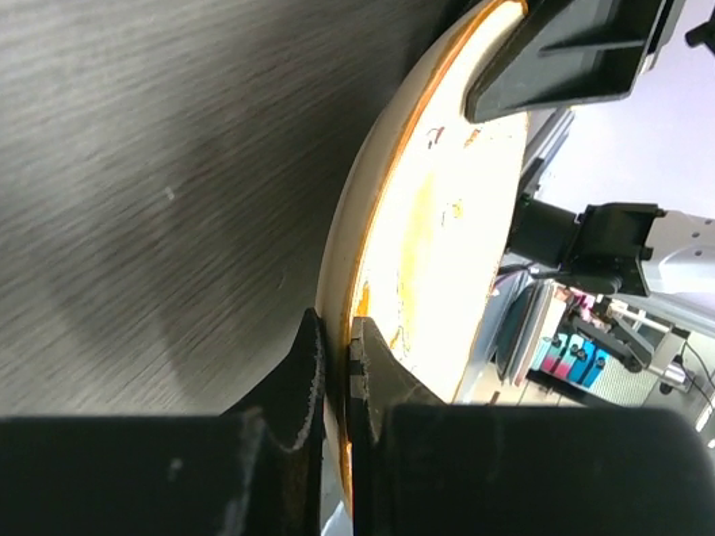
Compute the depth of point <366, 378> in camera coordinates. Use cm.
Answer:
around 9.6 centimetres
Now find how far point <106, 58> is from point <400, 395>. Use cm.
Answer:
around 8.2 centimetres
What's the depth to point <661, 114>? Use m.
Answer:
around 0.720 metres
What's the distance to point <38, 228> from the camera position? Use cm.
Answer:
around 10.0 centimetres
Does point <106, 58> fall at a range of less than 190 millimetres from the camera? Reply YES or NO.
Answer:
YES
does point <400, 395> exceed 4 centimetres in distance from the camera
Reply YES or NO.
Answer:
YES
